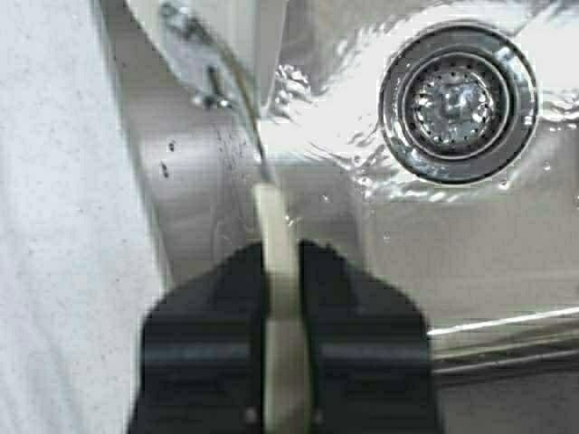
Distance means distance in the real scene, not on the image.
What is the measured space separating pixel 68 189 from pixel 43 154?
0.02 m

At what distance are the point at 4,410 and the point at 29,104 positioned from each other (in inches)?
6.40

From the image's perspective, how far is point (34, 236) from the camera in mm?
303

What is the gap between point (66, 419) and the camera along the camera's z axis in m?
0.31

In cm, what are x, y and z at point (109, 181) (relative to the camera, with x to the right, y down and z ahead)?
(-8.9, -2.6, 29.4)

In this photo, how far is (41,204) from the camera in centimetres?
30.0

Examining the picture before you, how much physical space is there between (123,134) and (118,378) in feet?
0.40

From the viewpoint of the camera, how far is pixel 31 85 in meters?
0.29

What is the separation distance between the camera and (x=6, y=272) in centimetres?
31.0

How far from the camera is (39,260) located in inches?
12.00

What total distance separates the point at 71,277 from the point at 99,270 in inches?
0.62

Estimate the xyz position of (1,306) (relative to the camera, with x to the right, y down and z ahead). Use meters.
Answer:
(-0.151, 0.037, 0.313)

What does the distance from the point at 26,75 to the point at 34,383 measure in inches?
6.23

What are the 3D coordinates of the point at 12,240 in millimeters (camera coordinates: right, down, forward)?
(-143, 3, 307)

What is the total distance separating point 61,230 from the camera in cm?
30.0

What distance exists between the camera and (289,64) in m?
0.29

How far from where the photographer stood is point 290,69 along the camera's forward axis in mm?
297
